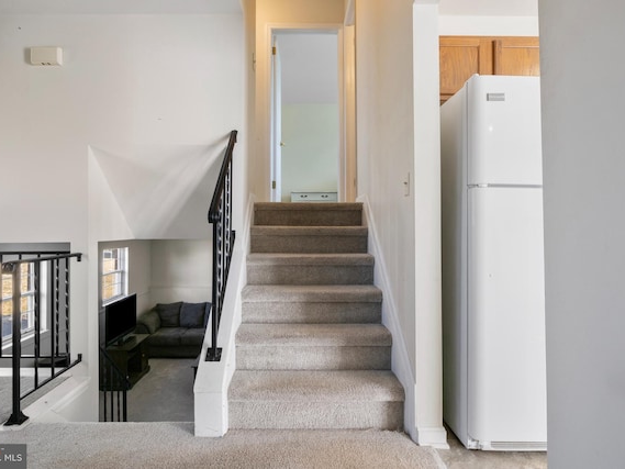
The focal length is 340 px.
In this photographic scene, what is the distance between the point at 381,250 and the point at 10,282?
408 centimetres

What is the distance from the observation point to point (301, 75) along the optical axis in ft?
20.7

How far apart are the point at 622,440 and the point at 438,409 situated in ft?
3.69

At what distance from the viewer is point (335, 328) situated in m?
2.14

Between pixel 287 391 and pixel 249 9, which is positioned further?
pixel 249 9

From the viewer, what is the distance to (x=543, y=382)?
161 cm

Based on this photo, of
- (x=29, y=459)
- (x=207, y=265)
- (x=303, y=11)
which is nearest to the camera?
(x=29, y=459)

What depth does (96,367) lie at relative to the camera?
2.55 metres

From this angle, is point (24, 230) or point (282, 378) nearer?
point (282, 378)

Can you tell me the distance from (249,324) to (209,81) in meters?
1.78

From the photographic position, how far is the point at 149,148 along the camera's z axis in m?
2.56

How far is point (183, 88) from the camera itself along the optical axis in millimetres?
2499

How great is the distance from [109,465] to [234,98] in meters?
2.30

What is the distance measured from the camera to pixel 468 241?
1.66 metres

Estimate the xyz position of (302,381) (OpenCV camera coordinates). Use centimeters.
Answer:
(-6, 80, 185)

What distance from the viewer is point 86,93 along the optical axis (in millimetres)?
2478

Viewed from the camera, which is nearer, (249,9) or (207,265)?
(249,9)

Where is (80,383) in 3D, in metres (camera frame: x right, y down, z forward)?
(-1.66, 1.07, 2.40)

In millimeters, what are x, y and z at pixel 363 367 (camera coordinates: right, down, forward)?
(297, 785, 2026)

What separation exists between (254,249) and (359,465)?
1711 mm

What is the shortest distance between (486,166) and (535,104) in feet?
1.24

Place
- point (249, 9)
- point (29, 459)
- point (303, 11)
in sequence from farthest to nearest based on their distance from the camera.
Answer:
point (303, 11)
point (249, 9)
point (29, 459)

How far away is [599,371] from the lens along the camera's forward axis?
712 mm
